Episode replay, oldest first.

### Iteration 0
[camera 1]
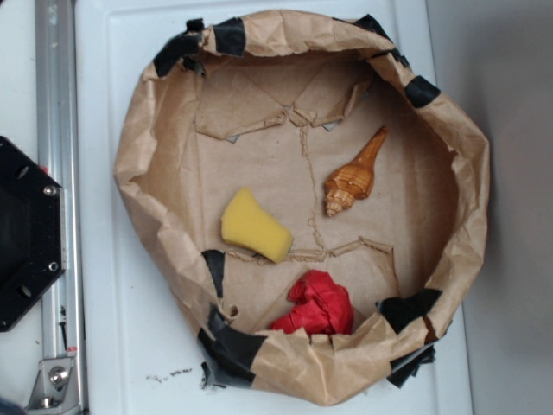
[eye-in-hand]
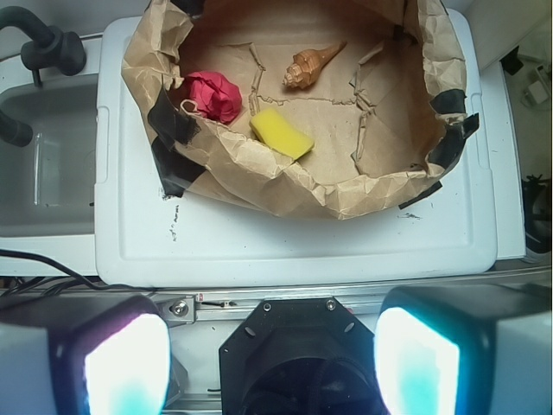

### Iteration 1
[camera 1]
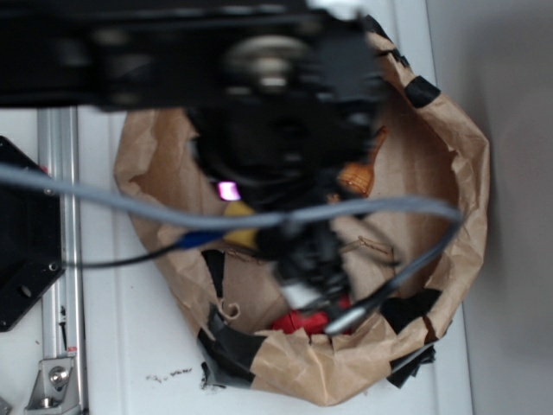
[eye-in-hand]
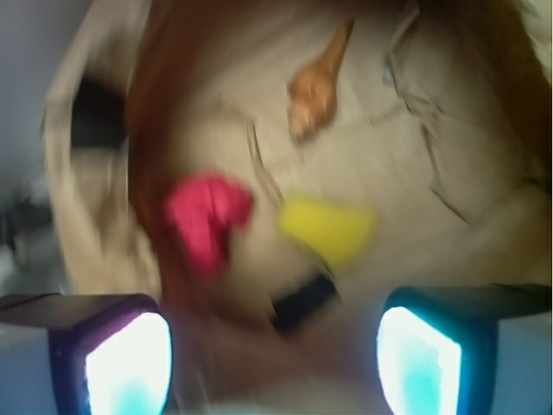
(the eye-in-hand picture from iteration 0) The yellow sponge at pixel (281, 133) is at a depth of 25 centimeters.
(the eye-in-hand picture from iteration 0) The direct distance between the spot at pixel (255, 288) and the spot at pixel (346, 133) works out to 17 centimeters.
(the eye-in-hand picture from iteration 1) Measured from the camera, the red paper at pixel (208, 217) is 15 centimeters away.
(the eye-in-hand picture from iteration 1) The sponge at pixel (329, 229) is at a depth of 16 centimeters.
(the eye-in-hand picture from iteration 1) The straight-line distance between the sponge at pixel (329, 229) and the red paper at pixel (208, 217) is 6 centimeters.
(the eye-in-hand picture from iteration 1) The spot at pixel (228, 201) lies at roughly 15 centimeters from the camera.
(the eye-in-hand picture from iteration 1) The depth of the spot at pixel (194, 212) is 15 centimeters.
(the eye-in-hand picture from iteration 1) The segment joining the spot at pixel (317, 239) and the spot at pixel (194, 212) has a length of 7 centimeters.
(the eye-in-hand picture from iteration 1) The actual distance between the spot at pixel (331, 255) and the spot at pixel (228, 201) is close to 6 centimeters.
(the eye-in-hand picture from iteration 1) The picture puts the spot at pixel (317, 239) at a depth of 16 centimeters.
